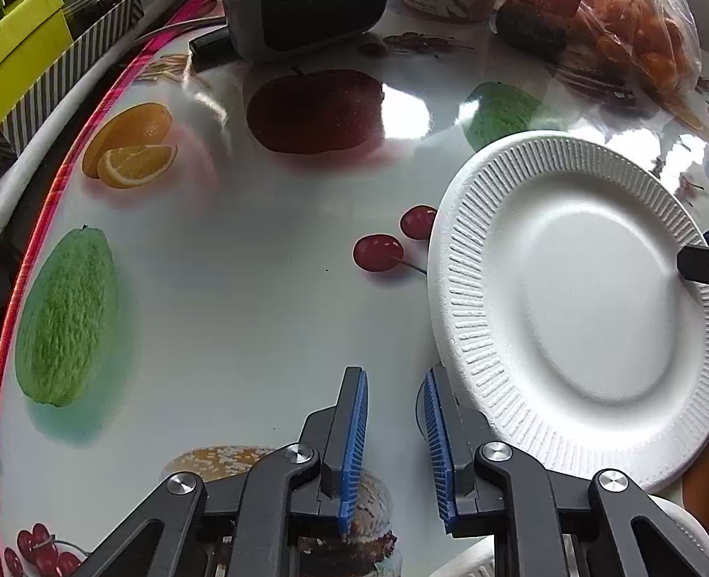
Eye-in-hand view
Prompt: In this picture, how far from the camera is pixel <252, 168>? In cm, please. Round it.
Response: 18cm

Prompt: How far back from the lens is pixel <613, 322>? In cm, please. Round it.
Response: 14cm

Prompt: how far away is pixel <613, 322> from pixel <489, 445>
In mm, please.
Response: 107mm

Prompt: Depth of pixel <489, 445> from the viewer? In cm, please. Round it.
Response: 8cm

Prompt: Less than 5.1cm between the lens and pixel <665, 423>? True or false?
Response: False

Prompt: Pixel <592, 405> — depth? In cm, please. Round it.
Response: 13cm

